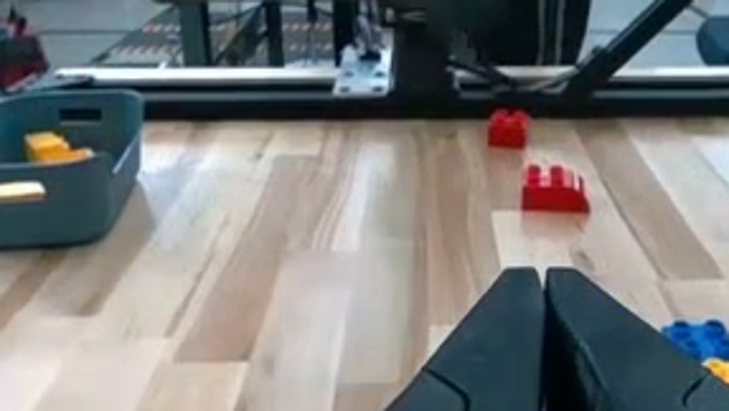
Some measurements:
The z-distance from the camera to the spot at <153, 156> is 69.4 centimeters.
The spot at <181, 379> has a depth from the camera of 41.1 centimeters.
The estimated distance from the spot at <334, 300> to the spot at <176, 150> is 29.0 centimeters.
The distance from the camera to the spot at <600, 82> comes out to 75.8 centimeters.
